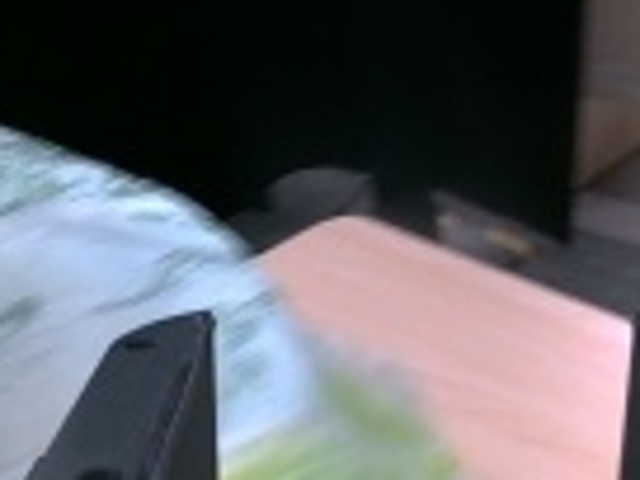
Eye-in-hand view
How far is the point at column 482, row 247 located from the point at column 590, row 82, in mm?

358 millimetres

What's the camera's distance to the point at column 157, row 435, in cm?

7.9 centimetres

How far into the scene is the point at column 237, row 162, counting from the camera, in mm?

1807 millimetres

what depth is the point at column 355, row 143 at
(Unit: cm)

188.6 centimetres

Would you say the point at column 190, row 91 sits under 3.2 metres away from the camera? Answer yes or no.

yes

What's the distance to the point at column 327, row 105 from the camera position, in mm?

1883 millimetres

